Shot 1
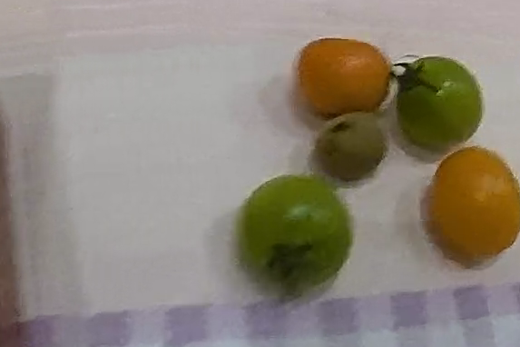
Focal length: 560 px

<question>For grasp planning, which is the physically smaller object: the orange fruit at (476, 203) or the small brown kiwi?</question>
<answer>The small brown kiwi.</answer>
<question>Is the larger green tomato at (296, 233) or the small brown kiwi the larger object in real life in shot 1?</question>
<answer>The larger green tomato.</answer>
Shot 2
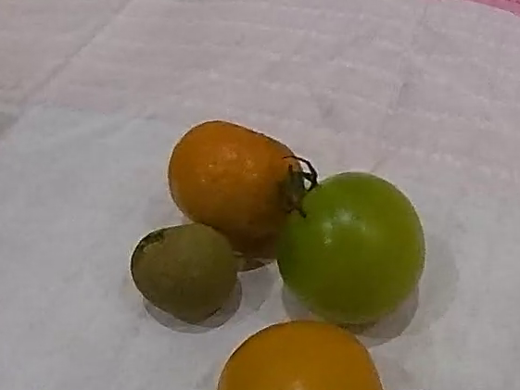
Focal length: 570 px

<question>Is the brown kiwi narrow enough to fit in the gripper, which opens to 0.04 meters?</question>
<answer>Yes.</answer>
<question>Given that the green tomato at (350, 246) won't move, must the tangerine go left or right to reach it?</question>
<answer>Right.</answer>
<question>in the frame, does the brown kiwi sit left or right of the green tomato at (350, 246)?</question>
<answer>Left.</answer>
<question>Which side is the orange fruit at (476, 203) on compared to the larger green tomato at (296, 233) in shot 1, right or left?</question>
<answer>Right.</answer>
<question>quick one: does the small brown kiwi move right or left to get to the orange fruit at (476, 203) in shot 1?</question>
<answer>Right.</answer>
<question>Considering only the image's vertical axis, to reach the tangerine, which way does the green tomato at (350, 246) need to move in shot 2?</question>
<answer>Up.</answer>
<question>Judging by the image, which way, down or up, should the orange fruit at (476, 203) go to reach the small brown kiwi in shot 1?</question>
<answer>Up.</answer>
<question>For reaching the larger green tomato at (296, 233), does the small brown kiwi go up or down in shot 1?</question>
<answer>Down.</answer>
